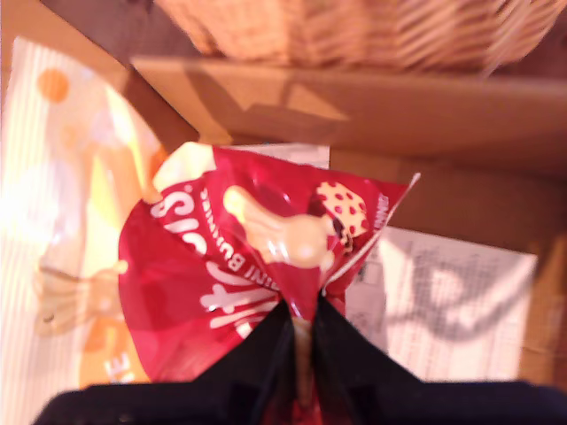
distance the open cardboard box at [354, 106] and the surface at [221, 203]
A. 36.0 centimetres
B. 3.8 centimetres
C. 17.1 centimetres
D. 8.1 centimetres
D. 8.1 centimetres
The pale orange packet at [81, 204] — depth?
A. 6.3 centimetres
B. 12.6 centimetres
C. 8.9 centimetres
B. 12.6 centimetres
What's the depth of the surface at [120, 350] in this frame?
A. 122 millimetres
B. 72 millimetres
A. 122 millimetres
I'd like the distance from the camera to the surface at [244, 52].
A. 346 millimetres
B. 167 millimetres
B. 167 millimetres
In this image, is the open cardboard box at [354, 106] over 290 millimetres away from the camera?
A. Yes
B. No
B. No
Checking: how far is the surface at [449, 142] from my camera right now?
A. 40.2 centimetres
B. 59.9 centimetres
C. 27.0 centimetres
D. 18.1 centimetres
D. 18.1 centimetres
